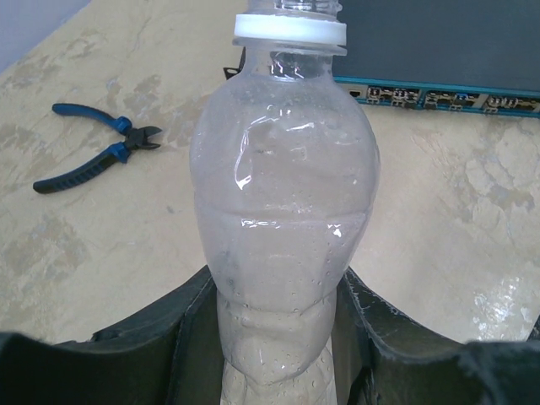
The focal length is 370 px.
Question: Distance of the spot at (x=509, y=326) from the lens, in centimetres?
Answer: 32.7

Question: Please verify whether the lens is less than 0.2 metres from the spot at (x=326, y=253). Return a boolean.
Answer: True

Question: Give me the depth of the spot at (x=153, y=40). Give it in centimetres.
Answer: 51.6

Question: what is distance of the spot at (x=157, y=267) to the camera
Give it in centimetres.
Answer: 39.3

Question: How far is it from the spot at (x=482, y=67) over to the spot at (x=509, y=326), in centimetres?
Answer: 27.8

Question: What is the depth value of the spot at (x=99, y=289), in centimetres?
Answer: 39.2

